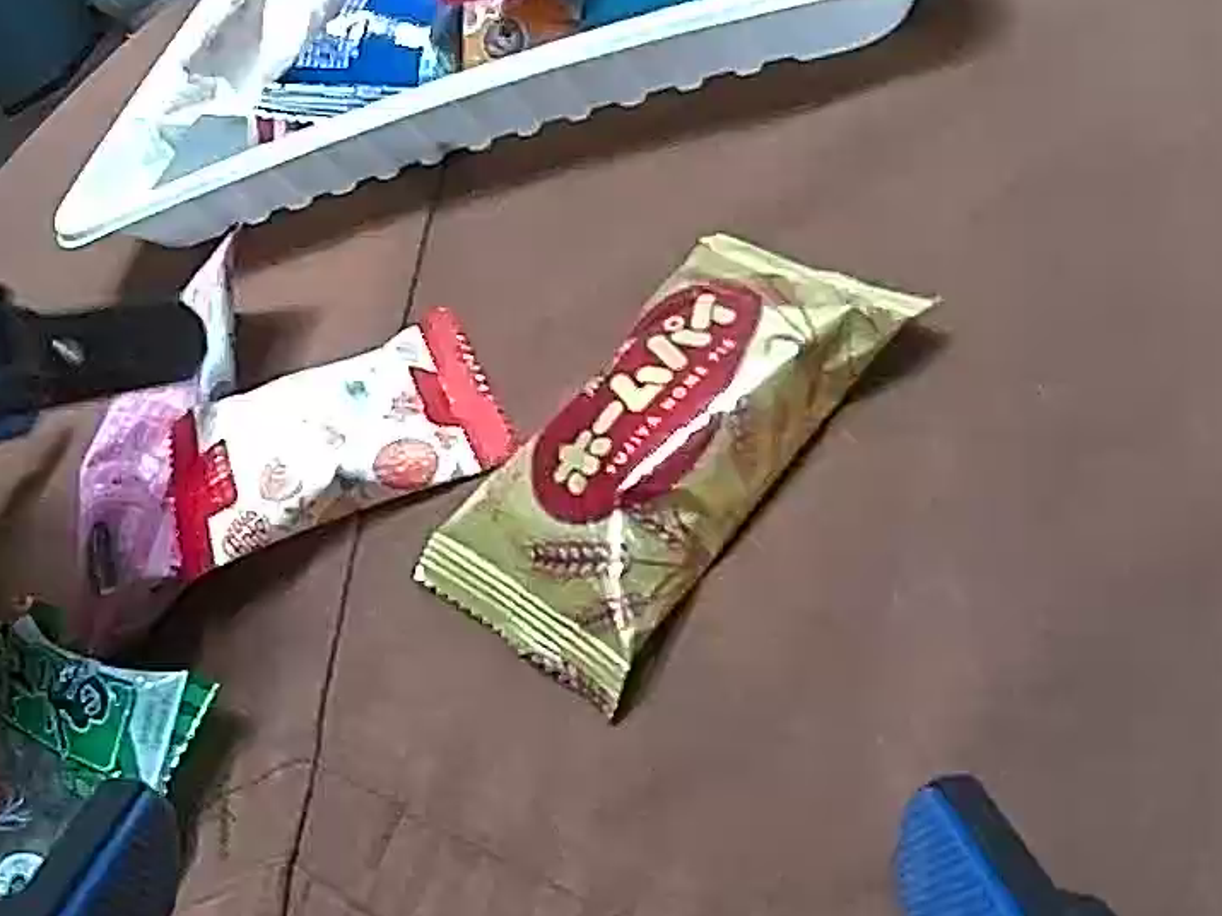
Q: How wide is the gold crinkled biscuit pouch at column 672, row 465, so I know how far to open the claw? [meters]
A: around 0.036 meters
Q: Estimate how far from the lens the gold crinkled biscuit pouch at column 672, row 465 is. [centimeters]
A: around 16.5 centimeters
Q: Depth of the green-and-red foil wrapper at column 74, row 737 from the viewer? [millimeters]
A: around 193 millimeters
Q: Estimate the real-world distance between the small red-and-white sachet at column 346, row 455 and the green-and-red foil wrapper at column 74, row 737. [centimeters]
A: around 8.0 centimeters
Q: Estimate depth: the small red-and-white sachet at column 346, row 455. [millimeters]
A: around 212 millimeters
